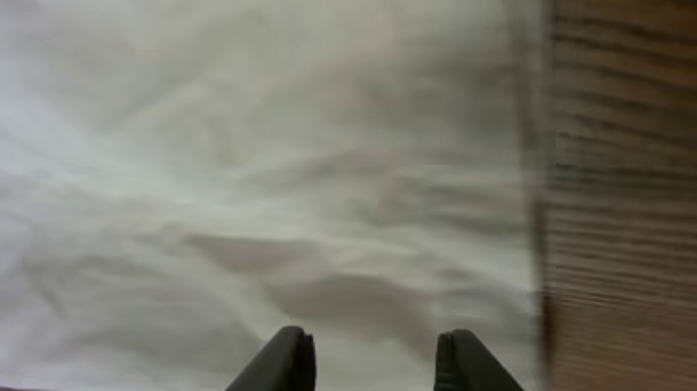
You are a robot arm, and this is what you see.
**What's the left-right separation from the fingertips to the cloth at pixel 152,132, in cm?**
7 cm to the left, more or less.

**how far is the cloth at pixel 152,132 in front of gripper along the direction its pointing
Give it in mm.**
Still 108 mm.

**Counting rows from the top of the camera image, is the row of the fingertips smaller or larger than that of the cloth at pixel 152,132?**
The row number is larger for the fingertips.

